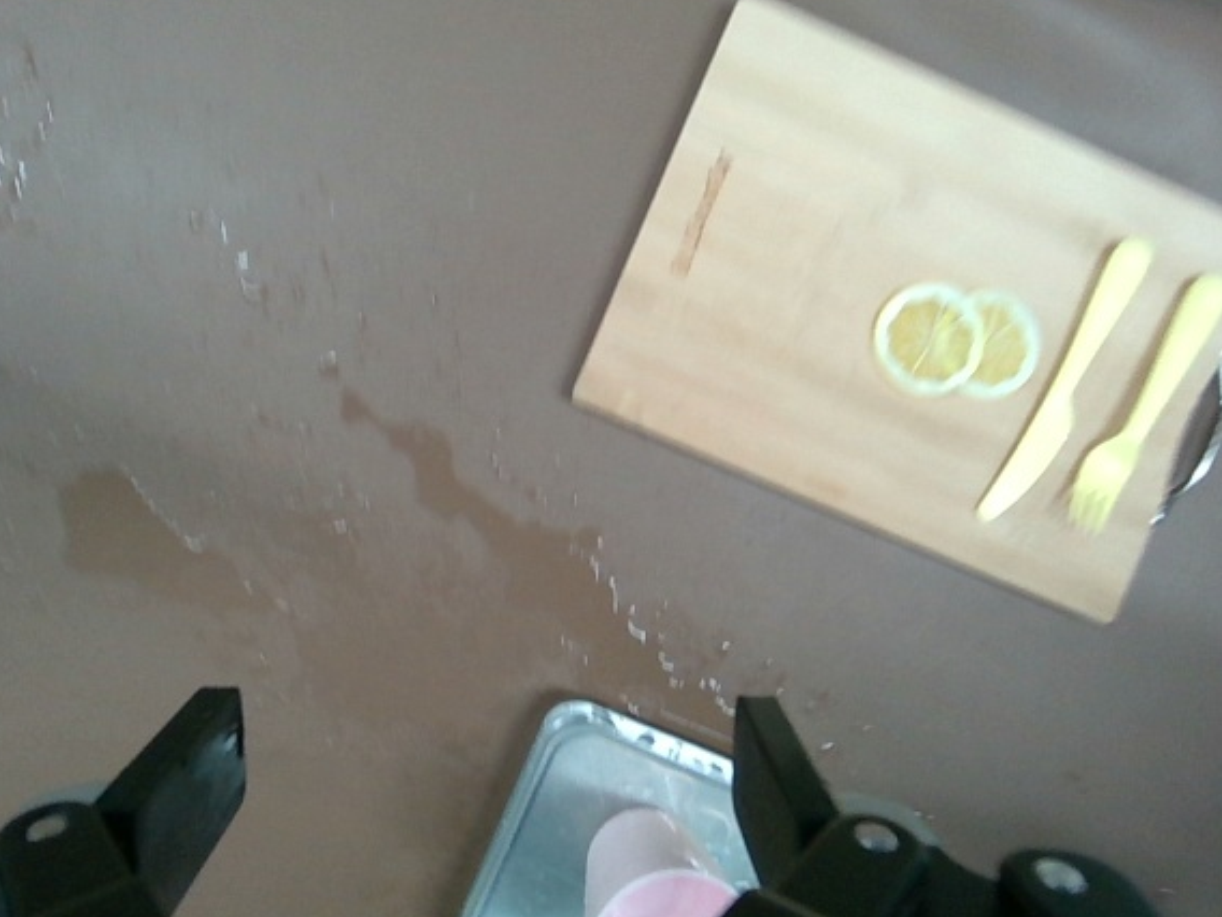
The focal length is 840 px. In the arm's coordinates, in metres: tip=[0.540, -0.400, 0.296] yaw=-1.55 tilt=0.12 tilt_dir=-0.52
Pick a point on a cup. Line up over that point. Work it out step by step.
Cup: at (652, 879)
Where the gripper would land: (493, 544)
Offset right in the picture ≈ 0.064 m
Offset up in the picture ≈ -0.128 m
Picture right, in the arm's axes = (cos(yaw), sin(yaw)) = (cos(-1.55), sin(-1.55)) = (0.021, -1.000)
Picture up, in the arm's axes = (-sin(yaw), cos(yaw)) = (1.000, 0.021)
Move = offset right × picture right + offset up × picture up = 0.064 × (0.021, -1.000) + (-0.128) × (1.000, 0.021) = (-0.127, -0.067) m
Goal = tip + move = (0.540, -0.400) + (-0.127, -0.067) = (0.413, -0.467) m
Distance to move = √((-0.127)² + (-0.067)²) = 0.144 m
Lined up before moving (within 0.02 m)? 0.144 ≥ 0.02, so no
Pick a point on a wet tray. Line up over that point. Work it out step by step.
Wet tray: at (594, 765)
Where the gripper would land: (493, 544)
Offset right in the picture ≈ 0.050 m
Offset up in the picture ≈ -0.111 m
Picture right, in the arm's axes = (cos(yaw), sin(yaw)) = (cos(-1.55), sin(-1.55)) = (0.021, -1.000)
Picture up, in the arm's axes = (-sin(yaw), cos(yaw)) = (1.000, 0.021)
Move = offset right × picture right + offset up × picture up = 0.050 × (0.021, -1.000) + (-0.111) × (1.000, 0.021) = (-0.110, -0.052) m
Goal = tip + move = (0.540, -0.400) + (-0.110, -0.052) = (0.430, -0.452) m
Distance to move = √((-0.110)² + (-0.052)²) = 0.122 m
Lined up before moving (within 0.02 m)? 0.122 ≥ 0.02, so no
